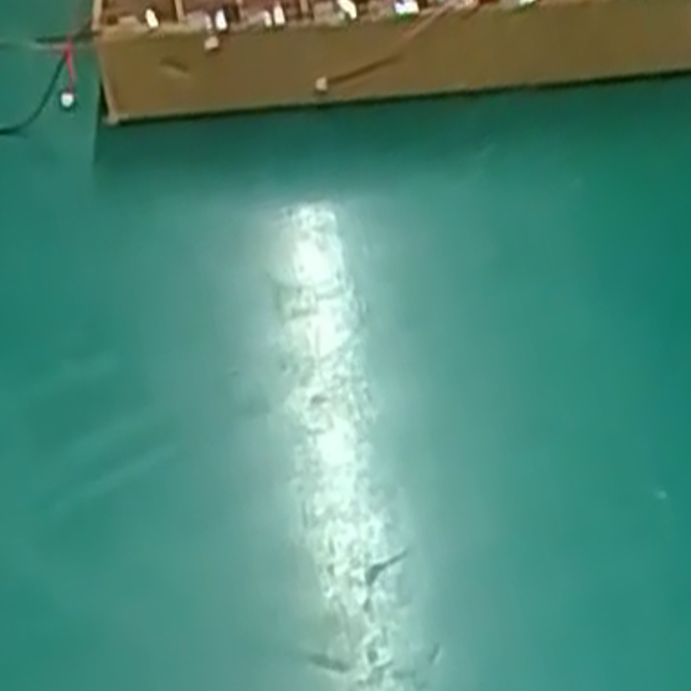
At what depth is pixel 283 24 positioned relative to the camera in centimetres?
60.7

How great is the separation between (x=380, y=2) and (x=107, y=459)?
26.0cm

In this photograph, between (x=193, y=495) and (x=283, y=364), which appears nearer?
(x=193, y=495)

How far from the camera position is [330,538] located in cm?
41.3

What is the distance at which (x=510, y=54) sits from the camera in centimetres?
61.9

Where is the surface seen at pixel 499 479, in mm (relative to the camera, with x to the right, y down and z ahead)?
(48, 42, 431)

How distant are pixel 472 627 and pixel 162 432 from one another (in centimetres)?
12.9

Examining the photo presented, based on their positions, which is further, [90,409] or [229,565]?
[90,409]

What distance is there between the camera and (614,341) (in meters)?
0.474

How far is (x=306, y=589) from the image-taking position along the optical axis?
400 mm

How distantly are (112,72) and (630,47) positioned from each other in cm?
22.8

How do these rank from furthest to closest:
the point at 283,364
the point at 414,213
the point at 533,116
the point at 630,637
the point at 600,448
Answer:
the point at 533,116 > the point at 414,213 > the point at 283,364 > the point at 600,448 > the point at 630,637

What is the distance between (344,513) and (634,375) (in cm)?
11.0

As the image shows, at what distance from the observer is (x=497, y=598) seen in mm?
398

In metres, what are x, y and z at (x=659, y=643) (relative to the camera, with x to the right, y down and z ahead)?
(0.089, 0.085, 0.385)

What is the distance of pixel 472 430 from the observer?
44.9cm

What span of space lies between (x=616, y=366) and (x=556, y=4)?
214 millimetres

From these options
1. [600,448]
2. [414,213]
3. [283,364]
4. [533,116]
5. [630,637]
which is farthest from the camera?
[533,116]

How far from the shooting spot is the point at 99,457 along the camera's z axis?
0.452 meters

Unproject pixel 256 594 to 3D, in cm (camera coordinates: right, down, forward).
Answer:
(-2.6, 7.3, 40.1)

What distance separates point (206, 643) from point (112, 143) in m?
0.295

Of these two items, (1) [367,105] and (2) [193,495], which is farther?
(1) [367,105]

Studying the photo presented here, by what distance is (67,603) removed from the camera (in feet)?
1.347
